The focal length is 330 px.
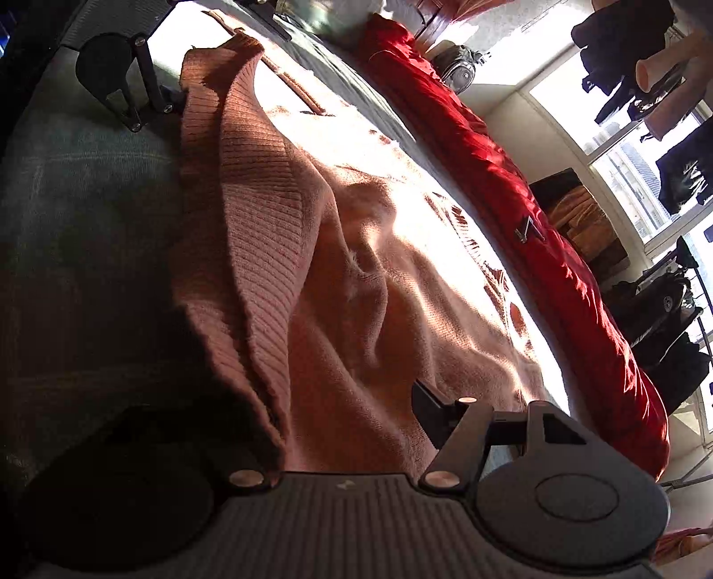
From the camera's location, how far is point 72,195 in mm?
144

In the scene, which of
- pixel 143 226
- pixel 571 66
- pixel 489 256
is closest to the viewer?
pixel 143 226

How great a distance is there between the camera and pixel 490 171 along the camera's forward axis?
75.8cm

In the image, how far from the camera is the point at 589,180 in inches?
69.24

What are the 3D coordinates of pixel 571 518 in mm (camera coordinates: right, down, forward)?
(40, 37, 39)

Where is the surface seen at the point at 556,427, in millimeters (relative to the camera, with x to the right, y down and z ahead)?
(59, 33, 74)

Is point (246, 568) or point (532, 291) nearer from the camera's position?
point (246, 568)

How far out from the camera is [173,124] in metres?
0.221

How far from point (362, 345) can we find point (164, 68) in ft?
1.208

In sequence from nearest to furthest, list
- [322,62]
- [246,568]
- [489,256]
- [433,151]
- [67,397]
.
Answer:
[246,568]
[67,397]
[489,256]
[322,62]
[433,151]

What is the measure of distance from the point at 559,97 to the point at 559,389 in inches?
98.80

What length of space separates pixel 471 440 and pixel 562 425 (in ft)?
0.095

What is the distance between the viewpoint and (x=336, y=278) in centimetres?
23.0

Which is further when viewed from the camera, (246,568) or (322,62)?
(322,62)

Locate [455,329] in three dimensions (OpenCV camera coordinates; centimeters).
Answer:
(11.3, 2.3, 32.6)

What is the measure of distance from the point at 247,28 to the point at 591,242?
1.744 metres

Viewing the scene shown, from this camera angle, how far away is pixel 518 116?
6.640 feet

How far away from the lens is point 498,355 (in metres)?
0.349

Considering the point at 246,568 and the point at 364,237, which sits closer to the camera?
the point at 246,568

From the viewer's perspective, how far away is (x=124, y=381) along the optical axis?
0.418ft

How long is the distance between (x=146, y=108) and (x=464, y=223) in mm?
500

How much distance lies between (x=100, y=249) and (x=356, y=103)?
2.067 feet

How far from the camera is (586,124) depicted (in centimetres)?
168.9
